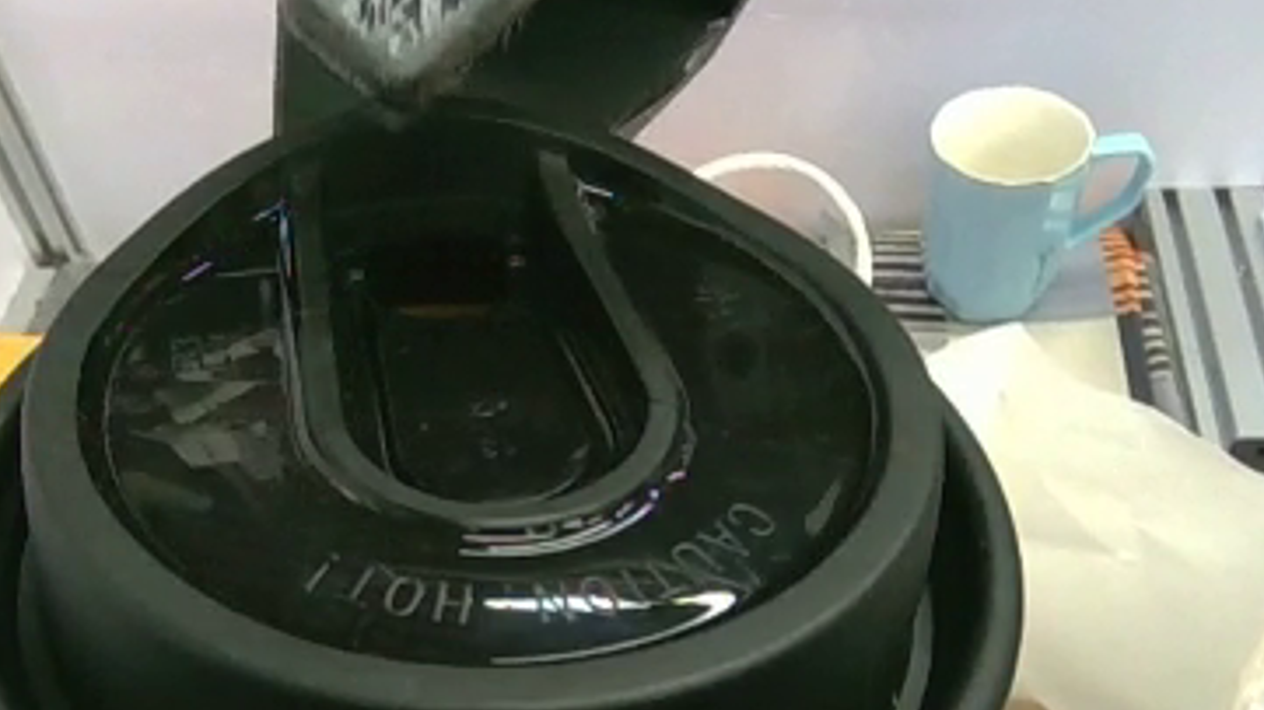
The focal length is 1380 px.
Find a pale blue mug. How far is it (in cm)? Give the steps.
Pixel: (1017, 152)
Opposite edges: (939, 114), (1067, 247)
Size in the image = √((1067 − 939)² + (247 − 114)²) = 185 px
True size ≈ 10.0 cm
Distance from the camera = focal length × true size ÷ size in the image = 1380 × 10.0 ÷ 185 = 74.6 cm
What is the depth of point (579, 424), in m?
0.108
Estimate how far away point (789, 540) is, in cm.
9.4
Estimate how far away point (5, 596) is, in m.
0.103
